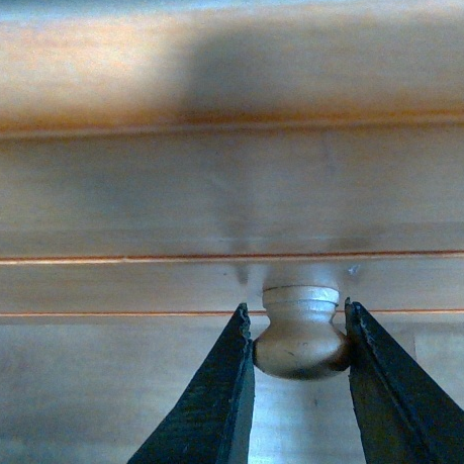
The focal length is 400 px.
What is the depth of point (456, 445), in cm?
5.9
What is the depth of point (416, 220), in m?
0.065
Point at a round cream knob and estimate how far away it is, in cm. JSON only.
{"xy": [301, 347], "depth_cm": 8.5}
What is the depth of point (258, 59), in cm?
4.2
